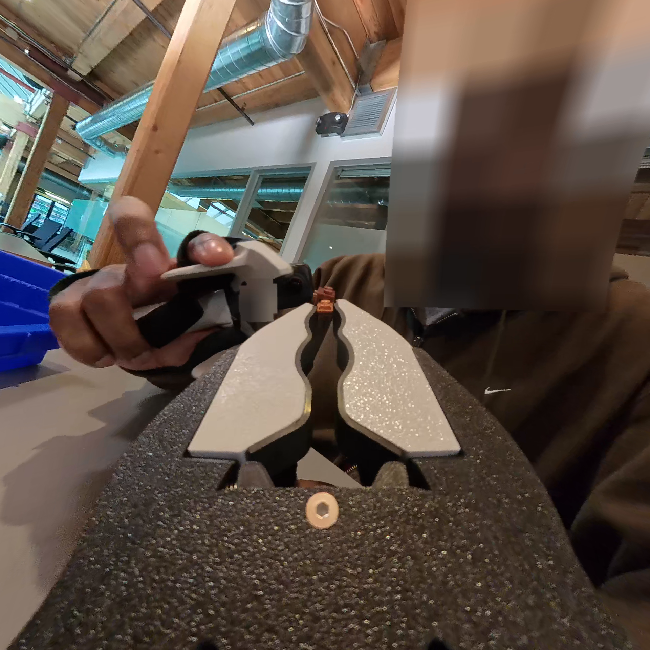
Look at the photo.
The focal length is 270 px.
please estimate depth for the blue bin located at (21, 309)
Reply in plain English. The depth of the blue bin located at (21, 309) is 299 mm.
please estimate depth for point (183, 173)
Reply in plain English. The distance from the camera to point (183, 173) is 4120 mm.
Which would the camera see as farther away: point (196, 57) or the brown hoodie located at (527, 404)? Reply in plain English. Between point (196, 57) and the brown hoodie located at (527, 404), the greater distance from the camera belongs to point (196, 57).
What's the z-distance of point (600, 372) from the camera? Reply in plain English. From the viewpoint of this photo, point (600, 372) is 272 mm away.
